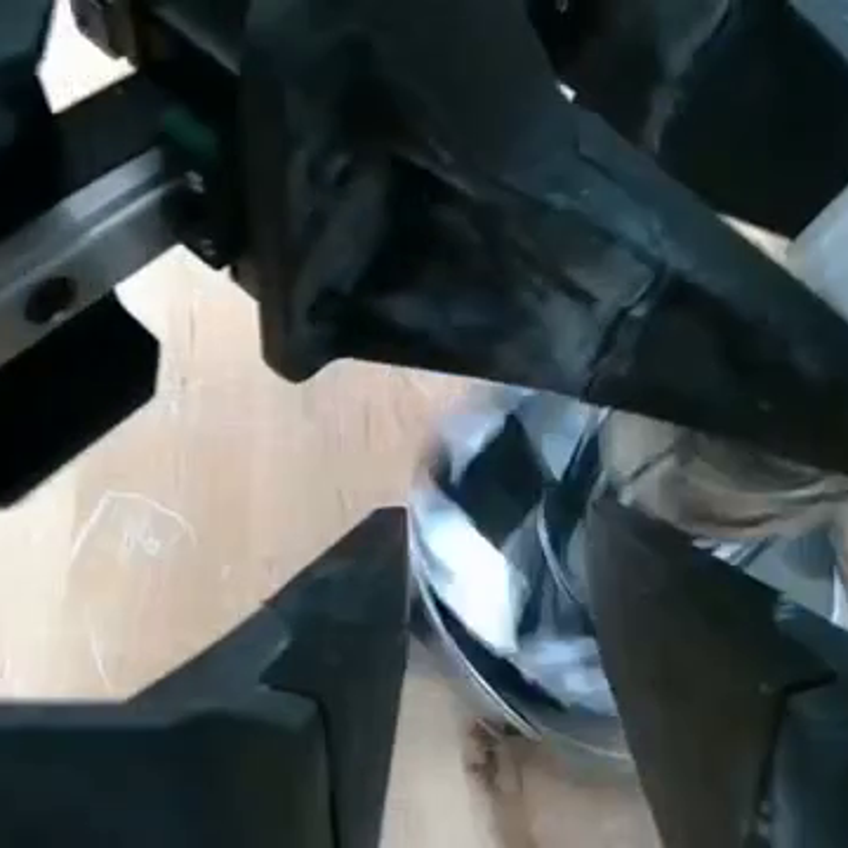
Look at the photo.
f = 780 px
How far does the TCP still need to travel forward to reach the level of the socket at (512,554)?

The socket at (512,554): 68 mm.

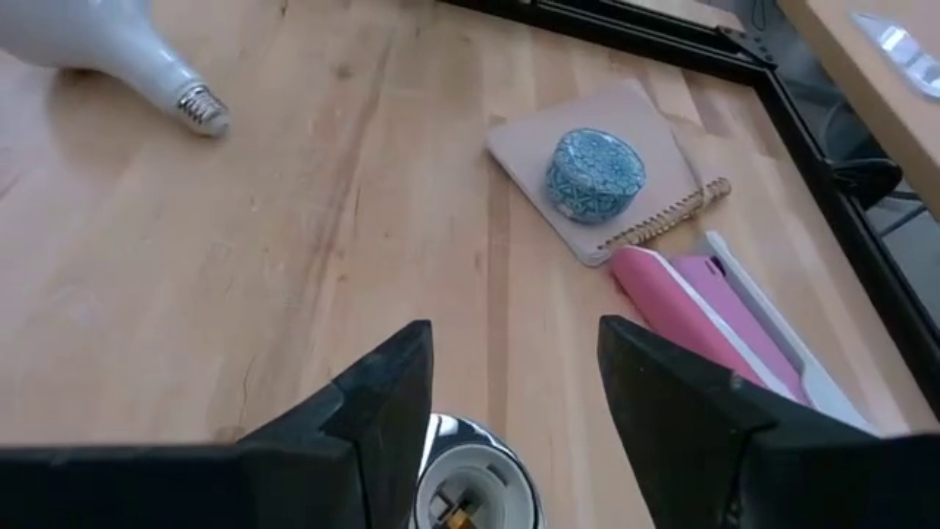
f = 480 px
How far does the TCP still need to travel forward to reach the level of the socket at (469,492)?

The socket at (469,492): 72 mm.

